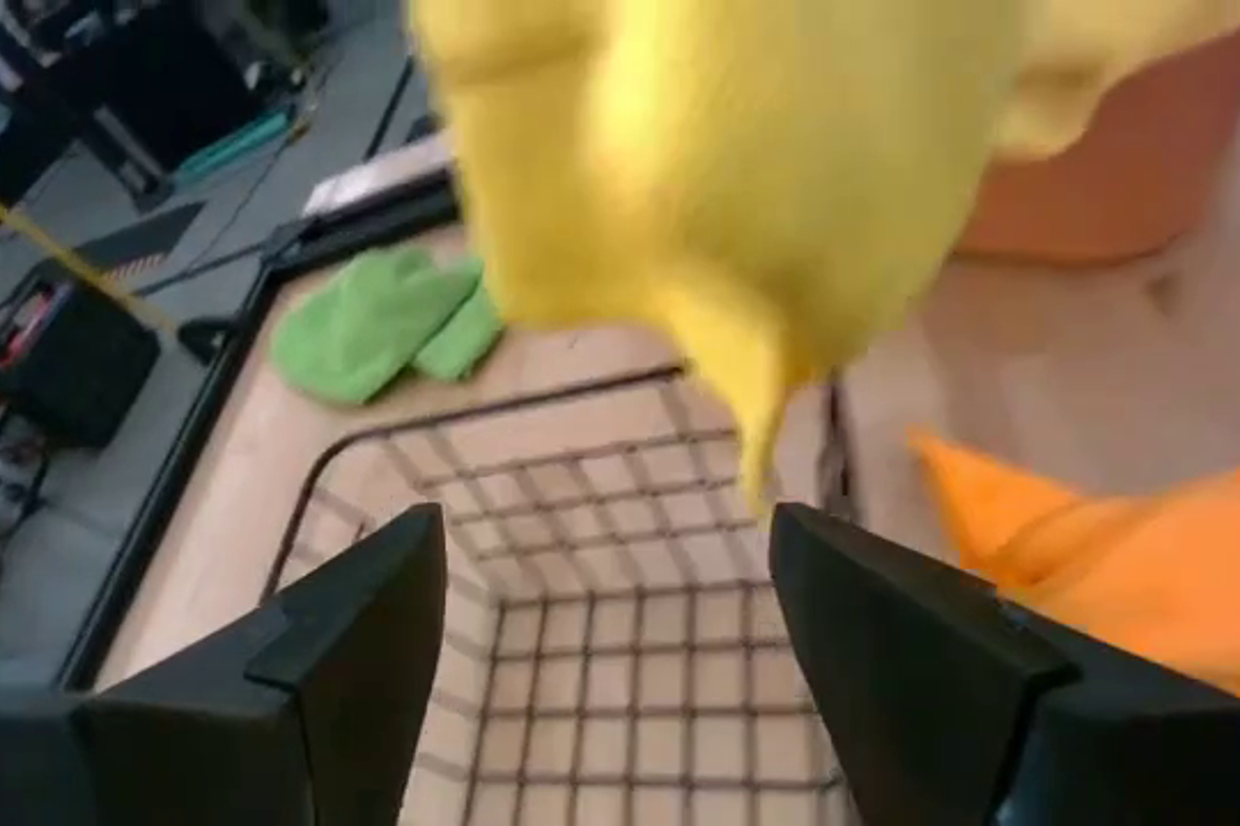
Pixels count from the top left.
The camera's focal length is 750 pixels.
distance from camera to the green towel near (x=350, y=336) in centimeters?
approx. 55.8 cm
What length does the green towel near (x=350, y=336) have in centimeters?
approx. 15.2 cm
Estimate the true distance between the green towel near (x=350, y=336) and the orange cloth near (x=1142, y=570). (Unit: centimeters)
approx. 48.0 cm
